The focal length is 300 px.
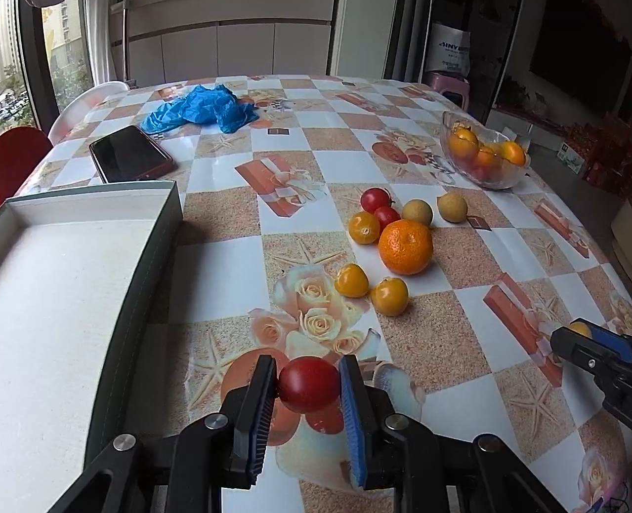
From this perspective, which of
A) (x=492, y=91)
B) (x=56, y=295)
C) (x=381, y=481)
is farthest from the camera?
(x=492, y=91)

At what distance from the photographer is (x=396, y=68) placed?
4.503ft

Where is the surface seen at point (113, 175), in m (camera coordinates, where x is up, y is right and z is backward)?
(0.089, -0.206, -0.256)

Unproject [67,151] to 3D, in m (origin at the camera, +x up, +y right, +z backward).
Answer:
(0.161, -0.349, -0.308)

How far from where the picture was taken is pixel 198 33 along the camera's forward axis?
3.754 ft

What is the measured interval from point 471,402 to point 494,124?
261.1cm

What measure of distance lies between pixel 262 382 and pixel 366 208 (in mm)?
178

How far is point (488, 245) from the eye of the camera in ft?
0.805

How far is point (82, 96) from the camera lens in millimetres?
874

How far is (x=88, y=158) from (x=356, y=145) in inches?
13.37

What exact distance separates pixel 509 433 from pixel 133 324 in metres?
0.221

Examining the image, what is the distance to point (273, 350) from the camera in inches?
6.28

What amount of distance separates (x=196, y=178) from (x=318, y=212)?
4.84 inches

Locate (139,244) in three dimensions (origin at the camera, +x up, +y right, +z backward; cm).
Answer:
(1.2, -13.2, -20.0)

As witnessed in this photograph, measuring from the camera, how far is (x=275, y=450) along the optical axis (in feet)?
0.402

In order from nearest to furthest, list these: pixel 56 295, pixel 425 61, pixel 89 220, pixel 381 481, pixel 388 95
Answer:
pixel 381 481
pixel 56 295
pixel 89 220
pixel 388 95
pixel 425 61

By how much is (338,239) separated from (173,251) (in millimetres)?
122

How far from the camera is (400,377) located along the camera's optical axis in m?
0.155

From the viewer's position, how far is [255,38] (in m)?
1.242

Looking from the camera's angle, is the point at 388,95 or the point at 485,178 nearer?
the point at 485,178

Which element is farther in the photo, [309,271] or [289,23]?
[289,23]

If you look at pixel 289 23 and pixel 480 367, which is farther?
pixel 289 23

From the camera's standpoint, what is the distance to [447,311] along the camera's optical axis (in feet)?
0.623
